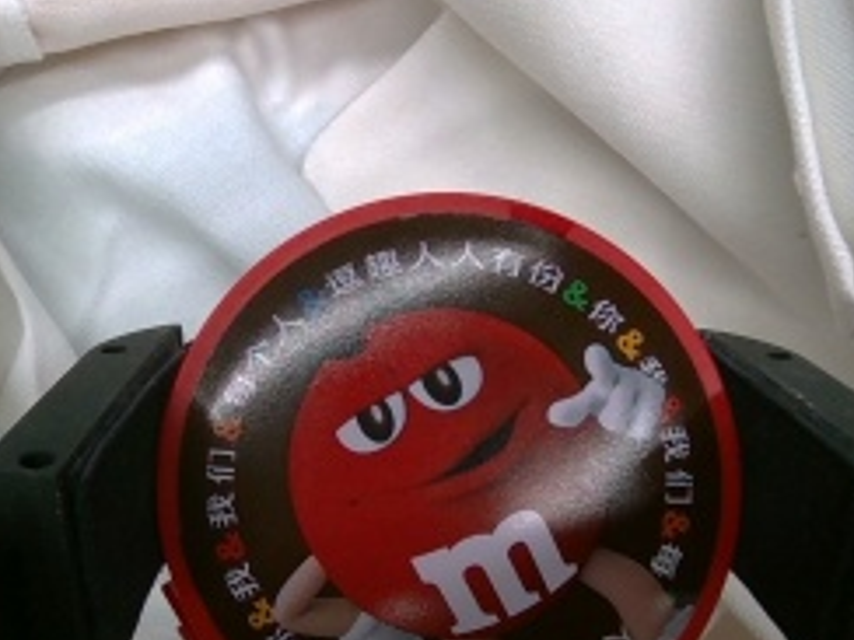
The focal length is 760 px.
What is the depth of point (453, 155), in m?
0.18
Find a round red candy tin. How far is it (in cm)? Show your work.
Pixel: (453, 452)
Edges: (162, 486), (736, 486)
Span in the image = 736 - 162 = 574 px
Actual span: about 6.4 cm
Depth = focal length * actual span / span in the image = 760 * 6.4 / 574 = 8.5 cm
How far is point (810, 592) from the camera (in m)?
0.08
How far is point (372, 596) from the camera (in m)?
0.08
